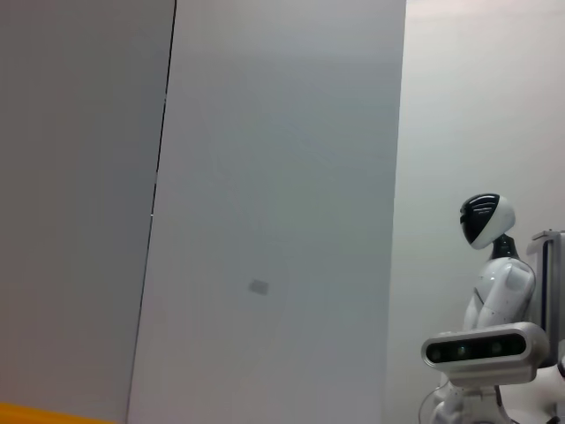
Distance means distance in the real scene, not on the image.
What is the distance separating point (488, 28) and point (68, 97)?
2.76m

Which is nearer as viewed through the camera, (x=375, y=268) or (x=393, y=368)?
(x=375, y=268)

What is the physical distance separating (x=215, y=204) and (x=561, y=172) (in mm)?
2403

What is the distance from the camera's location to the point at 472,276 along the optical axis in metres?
2.76

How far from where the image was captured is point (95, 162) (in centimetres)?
75.8

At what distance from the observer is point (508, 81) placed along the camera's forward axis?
9.370 ft

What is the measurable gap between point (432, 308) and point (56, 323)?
237.5 centimetres

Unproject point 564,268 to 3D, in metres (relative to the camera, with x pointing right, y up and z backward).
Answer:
(1.111, -0.211, -2.100)

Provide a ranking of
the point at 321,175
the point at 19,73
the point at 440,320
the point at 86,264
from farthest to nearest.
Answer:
the point at 440,320, the point at 321,175, the point at 86,264, the point at 19,73

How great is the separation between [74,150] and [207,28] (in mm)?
381

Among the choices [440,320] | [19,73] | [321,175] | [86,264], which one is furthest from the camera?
[440,320]

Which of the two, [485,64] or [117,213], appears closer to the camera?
[117,213]

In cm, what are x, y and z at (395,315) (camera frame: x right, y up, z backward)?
(61.9, -52.7, -280.3)

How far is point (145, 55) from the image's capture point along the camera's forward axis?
87.5 cm

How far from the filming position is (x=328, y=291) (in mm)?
867

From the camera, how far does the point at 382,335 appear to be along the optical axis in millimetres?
843

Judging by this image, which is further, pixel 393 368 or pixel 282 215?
pixel 393 368

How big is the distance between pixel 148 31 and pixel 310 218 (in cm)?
40.4

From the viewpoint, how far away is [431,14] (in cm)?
298.1

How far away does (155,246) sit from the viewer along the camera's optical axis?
92.5cm

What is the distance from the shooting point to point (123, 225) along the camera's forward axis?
33.14 inches

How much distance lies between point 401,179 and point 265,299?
7.020 feet

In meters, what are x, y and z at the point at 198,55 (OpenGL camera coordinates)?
(-0.139, 0.283, -0.959)
